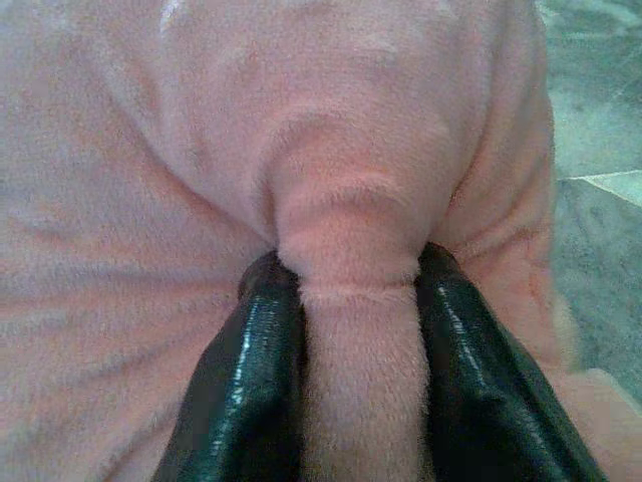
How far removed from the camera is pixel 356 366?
0.06m

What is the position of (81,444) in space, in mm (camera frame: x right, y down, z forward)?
(-52, 44, 89)

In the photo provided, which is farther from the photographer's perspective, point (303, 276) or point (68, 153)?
point (68, 153)

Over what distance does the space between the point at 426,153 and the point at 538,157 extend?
0.06m

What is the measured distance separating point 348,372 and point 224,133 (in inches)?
2.04

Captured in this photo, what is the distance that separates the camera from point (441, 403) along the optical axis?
0.06 m

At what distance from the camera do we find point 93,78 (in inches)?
3.61

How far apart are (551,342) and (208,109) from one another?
10.0cm

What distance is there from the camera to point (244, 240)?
0.09 m

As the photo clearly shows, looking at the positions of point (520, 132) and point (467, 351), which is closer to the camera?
point (467, 351)

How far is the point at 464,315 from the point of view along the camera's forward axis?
0.207ft

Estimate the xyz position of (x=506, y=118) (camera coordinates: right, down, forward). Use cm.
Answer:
(4.7, -3.0, 10.1)

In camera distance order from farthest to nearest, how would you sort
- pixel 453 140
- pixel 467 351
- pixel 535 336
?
pixel 535 336, pixel 453 140, pixel 467 351

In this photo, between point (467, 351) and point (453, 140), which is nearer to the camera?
point (467, 351)

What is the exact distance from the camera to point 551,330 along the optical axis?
10.5 cm

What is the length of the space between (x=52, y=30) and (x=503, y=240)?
0.12m

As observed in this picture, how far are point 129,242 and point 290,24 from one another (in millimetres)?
61

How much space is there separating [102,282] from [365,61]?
0.08 meters

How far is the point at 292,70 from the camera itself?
0.247 ft

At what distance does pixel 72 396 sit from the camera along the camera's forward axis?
0.09 meters

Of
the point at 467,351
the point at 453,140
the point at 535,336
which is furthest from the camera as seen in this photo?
the point at 535,336

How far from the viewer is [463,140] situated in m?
0.09

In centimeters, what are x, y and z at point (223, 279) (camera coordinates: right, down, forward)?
(-2.3, 1.0, 9.9)
